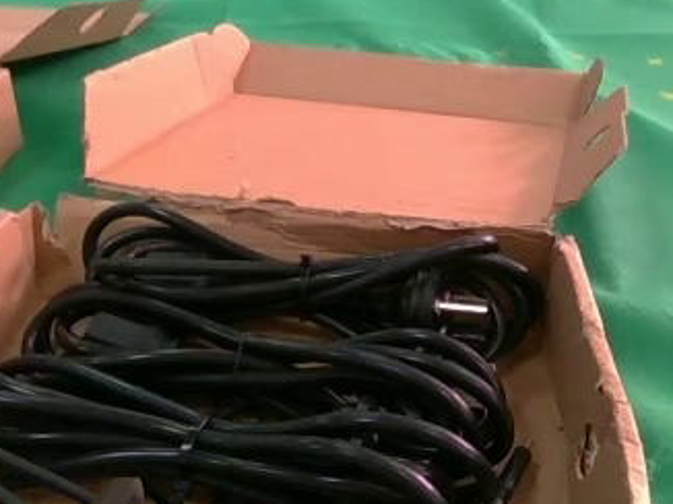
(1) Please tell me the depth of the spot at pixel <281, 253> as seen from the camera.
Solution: 14.6 inches.
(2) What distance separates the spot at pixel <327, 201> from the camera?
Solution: Estimated at 16.2 inches.
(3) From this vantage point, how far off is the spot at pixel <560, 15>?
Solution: About 24.6 inches from the camera.
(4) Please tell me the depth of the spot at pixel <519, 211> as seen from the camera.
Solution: It's roughly 15.8 inches from the lens.
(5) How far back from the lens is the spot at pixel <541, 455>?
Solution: About 11.9 inches.
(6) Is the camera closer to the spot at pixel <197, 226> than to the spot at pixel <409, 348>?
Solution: no
